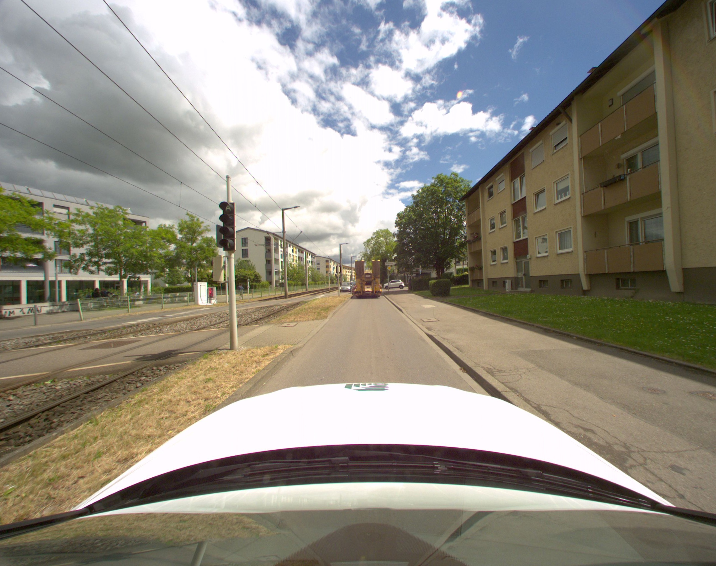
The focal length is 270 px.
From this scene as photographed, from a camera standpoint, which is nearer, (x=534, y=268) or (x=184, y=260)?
(x=534, y=268)

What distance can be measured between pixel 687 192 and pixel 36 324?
27139mm

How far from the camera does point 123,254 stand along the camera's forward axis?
62.3ft

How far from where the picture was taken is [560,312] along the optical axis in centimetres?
815

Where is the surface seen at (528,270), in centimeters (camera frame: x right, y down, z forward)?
(1116, -69, 1803)

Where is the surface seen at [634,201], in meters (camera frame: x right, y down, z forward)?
(11.22, -3.24, 11.06)

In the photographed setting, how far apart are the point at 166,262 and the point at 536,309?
29.3 meters

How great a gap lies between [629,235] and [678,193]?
325cm

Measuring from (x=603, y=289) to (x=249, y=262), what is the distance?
66242 mm

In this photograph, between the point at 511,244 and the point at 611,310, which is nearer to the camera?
the point at 611,310

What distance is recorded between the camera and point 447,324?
8.73 m

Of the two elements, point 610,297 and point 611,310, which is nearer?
point 611,310

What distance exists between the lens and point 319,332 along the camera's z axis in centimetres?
814

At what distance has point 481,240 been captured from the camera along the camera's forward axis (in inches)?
972

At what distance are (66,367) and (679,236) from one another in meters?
17.1

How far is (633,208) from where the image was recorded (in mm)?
11534

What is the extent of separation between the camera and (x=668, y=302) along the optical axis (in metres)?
8.09

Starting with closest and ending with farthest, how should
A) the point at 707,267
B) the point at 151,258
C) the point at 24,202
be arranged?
the point at 707,267, the point at 24,202, the point at 151,258

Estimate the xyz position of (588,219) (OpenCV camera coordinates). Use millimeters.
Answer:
(10741, -2924, 12756)

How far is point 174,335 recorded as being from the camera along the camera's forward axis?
858 cm

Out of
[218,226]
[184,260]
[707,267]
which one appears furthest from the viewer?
[184,260]

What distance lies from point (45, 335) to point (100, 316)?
6453mm

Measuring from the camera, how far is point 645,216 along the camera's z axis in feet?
36.2
